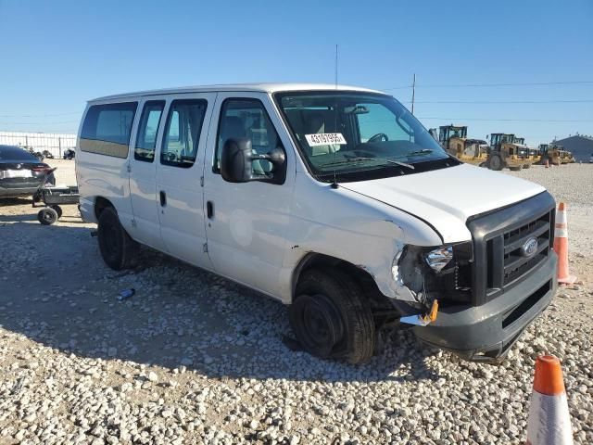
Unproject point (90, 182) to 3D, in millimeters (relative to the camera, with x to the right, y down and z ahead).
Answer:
(-2864, -560, 6676)

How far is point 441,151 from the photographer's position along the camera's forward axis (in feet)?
14.8

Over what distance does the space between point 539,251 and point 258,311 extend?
2.67 metres

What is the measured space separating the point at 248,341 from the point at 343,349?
0.97 metres

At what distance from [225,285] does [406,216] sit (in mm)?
3131

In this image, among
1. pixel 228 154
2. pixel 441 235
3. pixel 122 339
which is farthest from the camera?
pixel 122 339

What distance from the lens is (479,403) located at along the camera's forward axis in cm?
331

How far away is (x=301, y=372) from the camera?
374cm

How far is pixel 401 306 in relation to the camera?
311 centimetres

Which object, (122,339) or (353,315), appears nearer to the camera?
(353,315)

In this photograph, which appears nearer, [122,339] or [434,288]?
[434,288]

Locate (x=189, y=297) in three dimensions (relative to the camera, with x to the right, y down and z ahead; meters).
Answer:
(-1.20, 0.84, 5.39)

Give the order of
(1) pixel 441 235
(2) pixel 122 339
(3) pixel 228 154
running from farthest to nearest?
(2) pixel 122 339 → (3) pixel 228 154 → (1) pixel 441 235

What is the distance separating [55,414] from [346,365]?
2112mm

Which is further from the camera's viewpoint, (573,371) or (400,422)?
(573,371)

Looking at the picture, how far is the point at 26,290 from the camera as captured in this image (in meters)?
5.67

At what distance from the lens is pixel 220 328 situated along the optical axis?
458 cm

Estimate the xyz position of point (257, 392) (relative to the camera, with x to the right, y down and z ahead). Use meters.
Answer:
(-0.29, 1.24, 3.51)

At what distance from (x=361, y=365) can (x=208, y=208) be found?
197cm

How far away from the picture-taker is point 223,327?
4.60 m

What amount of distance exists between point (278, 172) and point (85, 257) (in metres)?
4.56

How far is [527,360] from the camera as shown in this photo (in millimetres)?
3869

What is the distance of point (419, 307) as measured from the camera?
3.07 m
